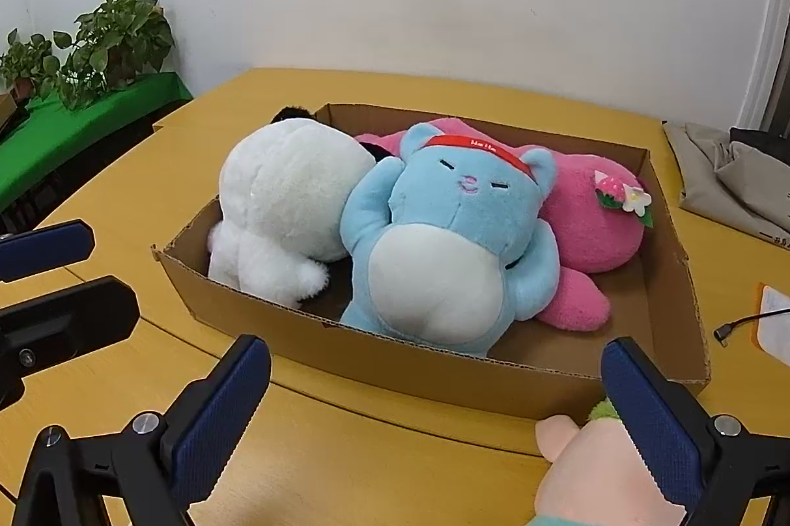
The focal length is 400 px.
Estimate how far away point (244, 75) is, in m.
0.937
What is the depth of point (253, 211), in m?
0.311
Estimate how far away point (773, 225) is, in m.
0.456
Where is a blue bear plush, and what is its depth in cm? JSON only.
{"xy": [446, 237], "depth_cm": 26.4}
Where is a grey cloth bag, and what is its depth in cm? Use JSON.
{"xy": [735, 185], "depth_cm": 48.7}
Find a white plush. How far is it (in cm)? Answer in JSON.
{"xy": [286, 181], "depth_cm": 31.2}
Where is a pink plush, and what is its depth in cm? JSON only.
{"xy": [598, 237], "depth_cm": 35.6}
